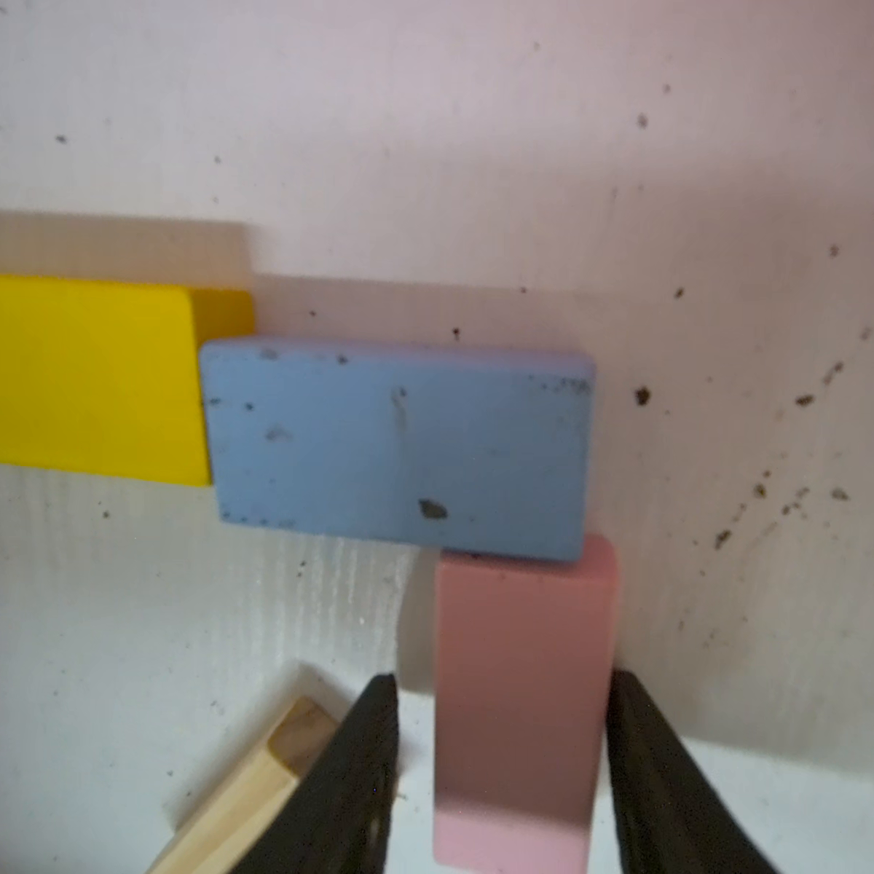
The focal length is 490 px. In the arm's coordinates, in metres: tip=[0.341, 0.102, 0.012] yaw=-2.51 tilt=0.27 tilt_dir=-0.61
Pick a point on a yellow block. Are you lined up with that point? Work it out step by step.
Yellow block: at (37, 373)
Where the gripper would land: (497, 710)
Offset right in the image ~ -0.075 m
Offset up in the image ~ 0.060 m
Image right, in the arm's axes = (cos(yaw), sin(yaw)) = (cos(-2.51), sin(-2.51)) = (-0.807, -0.590)
Image up, in the arm's axes = (-sin(yaw), cos(yaw)) = (0.590, -0.807)
Move = offset right * image right + offset up * image up = -0.075 * (-0.807, -0.590) + 0.060 * (0.590, -0.807) = (0.096, -0.004) m
Target = tip + move = (0.341, 0.102) + (0.096, -0.004) = (0.437, 0.098) m
Length of the move = sqrt(0.096**2 + (-0.004)**2) = 0.096 m
Lined up (within 0.02 m)? 0.096 >= 0.02, so no
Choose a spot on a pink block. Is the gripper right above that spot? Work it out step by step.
Pink block: at (521, 682)
Where the gripper would land: (497, 710)
Offset right in the image ~ 0.005 m
Offset up in the image ~ 0.014 m
Image right, in the arm's axes = (cos(yaw), sin(yaw)) = (cos(-2.51), sin(-2.51)) = (-0.807, -0.590)
Image up, in the arm's axes = (-sin(yaw), cos(yaw)) = (0.590, -0.807)
Move = offset right * image right + offset up * image up = 0.005 * (-0.807, -0.590) + 0.014 * (0.590, -0.807) = (0.004, -0.014) m
Target = tip + move = (0.341, 0.102) + (0.004, -0.014) = (0.345, 0.088) m
Length of the move = sqrt(0.004**2 + (-0.014)**2) = 0.015 m
Lined up (within 0.02 m)? 0.015 < 0.02, so yes
